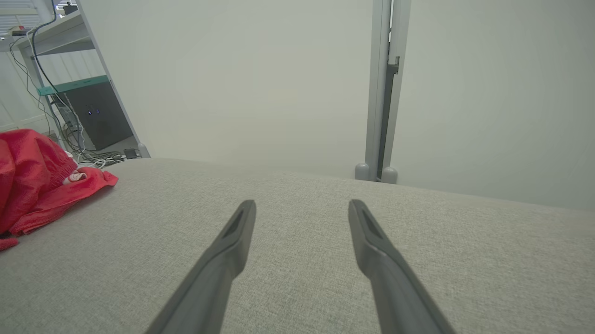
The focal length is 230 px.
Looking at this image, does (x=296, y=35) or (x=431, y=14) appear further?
(x=296, y=35)

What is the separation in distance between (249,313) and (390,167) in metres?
0.55

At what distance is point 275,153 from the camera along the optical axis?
2.481 feet

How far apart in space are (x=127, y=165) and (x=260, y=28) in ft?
1.50

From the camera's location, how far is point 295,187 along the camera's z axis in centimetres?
33.1

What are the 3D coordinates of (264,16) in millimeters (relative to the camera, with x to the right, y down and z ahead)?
(-80, -413, 554)

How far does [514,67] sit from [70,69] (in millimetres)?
3732

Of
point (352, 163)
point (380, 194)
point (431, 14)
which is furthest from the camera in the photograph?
point (352, 163)

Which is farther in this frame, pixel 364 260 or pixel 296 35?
pixel 296 35

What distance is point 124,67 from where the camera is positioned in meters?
0.82

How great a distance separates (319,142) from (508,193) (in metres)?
0.47

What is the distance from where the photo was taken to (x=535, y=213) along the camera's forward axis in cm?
25.0

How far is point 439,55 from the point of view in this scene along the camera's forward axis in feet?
1.47

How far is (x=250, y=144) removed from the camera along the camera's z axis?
78.0 cm

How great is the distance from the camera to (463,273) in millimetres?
181

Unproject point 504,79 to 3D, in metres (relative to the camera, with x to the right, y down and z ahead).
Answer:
(0.396, -0.203, 0.423)

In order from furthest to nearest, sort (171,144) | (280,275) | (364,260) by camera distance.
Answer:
(171,144) → (280,275) → (364,260)

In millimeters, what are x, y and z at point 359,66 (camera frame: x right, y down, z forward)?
(143, -277, 529)

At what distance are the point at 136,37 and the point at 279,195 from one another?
83.0cm

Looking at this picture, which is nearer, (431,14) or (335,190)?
(335,190)

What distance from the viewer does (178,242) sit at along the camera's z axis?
0.24 meters

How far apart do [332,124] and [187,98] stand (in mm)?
515

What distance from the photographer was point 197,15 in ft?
2.03
